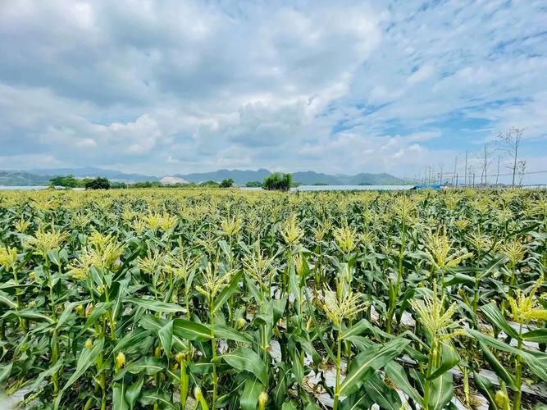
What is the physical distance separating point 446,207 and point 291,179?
43211mm

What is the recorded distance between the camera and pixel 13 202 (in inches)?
381

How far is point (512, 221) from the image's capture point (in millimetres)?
6145

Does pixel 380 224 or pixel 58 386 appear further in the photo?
pixel 380 224

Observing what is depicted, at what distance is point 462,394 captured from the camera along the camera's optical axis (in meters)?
2.42

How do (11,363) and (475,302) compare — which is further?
(475,302)

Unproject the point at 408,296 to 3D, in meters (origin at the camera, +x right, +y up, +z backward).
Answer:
(0.96, -0.65, -1.96)

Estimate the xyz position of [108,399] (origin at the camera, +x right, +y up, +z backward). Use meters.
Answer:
(-1.37, -1.62, -2.29)

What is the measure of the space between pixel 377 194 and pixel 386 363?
1406 cm

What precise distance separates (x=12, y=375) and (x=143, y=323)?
2003mm

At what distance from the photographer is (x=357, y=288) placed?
14.1ft

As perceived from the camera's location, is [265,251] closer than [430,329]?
No

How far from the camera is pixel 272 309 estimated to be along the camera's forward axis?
1792 mm

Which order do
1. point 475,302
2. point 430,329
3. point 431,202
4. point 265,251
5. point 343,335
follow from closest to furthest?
point 430,329
point 343,335
point 475,302
point 265,251
point 431,202

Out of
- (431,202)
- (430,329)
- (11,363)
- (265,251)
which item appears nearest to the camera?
(430,329)

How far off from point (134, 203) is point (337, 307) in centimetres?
1205

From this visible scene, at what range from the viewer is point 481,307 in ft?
5.85

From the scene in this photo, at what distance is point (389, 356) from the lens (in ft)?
4.96

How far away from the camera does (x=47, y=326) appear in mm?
2141

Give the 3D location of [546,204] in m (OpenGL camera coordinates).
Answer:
(5.58, 0.01, -5.64)

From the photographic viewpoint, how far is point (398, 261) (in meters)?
3.48

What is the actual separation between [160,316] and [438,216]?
7889mm

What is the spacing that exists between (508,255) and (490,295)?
0.51 m
